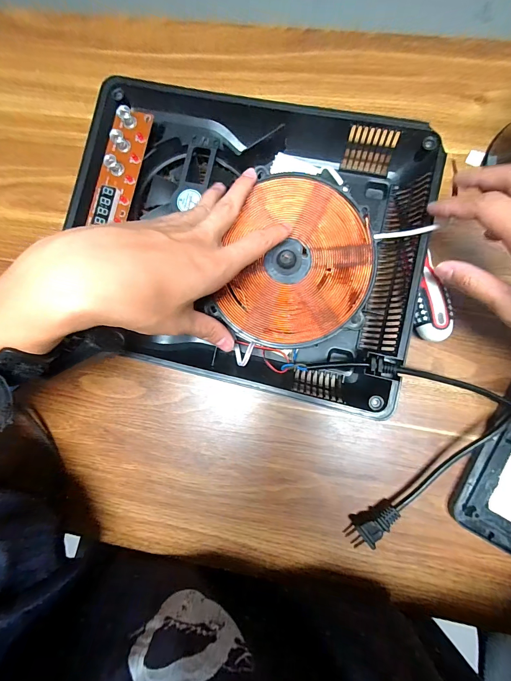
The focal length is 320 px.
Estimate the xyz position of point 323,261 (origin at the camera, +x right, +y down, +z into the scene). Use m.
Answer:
(0.063, -0.073, 0.296)

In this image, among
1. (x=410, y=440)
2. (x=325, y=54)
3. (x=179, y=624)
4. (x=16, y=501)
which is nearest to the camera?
(x=179, y=624)

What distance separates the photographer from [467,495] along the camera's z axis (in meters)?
0.31

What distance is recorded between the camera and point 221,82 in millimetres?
378

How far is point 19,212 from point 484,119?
21.12 inches

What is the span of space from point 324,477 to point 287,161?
320 mm

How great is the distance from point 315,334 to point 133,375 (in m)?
0.20

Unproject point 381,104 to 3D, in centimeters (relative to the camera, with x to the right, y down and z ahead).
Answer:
(14.0, -26.2, 35.7)

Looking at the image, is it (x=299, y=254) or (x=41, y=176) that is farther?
(x=41, y=176)

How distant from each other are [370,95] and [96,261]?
36.4 cm

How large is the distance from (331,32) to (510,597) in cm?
61.7

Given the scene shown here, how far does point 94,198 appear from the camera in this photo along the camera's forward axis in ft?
1.05

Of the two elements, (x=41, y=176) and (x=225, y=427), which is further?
(x=41, y=176)

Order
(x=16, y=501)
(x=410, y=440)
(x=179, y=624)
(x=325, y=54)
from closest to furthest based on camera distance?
(x=179, y=624) < (x=16, y=501) < (x=410, y=440) < (x=325, y=54)

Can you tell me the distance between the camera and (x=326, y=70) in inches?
14.41

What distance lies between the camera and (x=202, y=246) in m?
0.23

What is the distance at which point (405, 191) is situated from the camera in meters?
0.33

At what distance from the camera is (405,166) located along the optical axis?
0.33 metres

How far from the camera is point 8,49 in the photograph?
1.338 ft

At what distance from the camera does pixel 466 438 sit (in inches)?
12.30

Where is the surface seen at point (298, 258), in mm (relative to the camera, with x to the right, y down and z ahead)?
(40, -76, 299)

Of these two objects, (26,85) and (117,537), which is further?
(26,85)

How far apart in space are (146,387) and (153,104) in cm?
30.2
